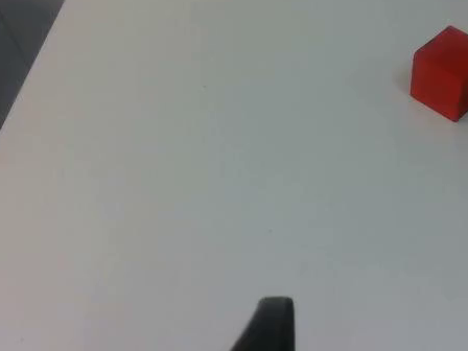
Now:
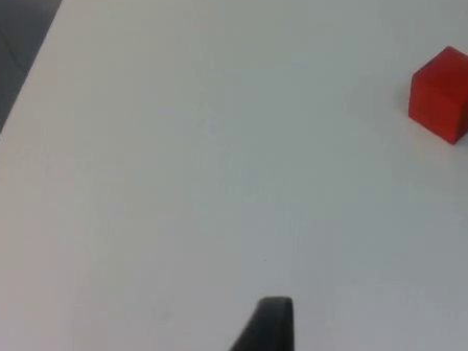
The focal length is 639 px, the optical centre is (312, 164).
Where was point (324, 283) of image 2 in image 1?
[328, 253]
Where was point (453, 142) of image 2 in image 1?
[456, 119]
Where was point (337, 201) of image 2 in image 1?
[341, 176]
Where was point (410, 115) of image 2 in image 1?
[412, 94]
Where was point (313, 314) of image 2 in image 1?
[318, 283]
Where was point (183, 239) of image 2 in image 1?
[188, 213]
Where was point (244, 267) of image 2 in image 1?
[249, 239]
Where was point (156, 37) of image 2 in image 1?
[161, 23]
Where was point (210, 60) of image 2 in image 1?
[214, 44]
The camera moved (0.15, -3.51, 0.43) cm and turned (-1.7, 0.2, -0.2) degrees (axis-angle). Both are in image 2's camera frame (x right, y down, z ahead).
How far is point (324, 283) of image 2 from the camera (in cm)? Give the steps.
Match in image 1: (328, 253)
Lens distortion: small
Corrected for the turn = (328, 253) rotated by (1.7, -0.2, 0.2) degrees = (325, 234)
Disparity in y = 234 - 283 = -49 px
Pixels from centre = 234 - 164 = 70 px
Depth = (focal length * move down - pixels from centre * move ahead) / disparity = (639 * (-3.51) - 70 * 0.43) / (-49) = (-2242.89 - 30.1) / (-49) = -2272.99 / (-49) = 46.4 cm
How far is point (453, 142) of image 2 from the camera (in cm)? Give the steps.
Match in image 1: (456, 119)
Lens distortion: small
Corrected for the turn = (456, 119) rotated by (1.7, -0.2, 0.2) degrees = (454, 100)
Disparity in y = 100 - 142 = -42 px
Pixels from centre = 100 - 164 = -64 px
Depth = (focal length * move down - pixels from centre * move ahead) / disparity = (639 * (-3.51) - (-64) * 0.43) / (-42) = (-2242.89 - (-27.52)) / (-42) = -2215.37 / (-42) = 52.7 cm
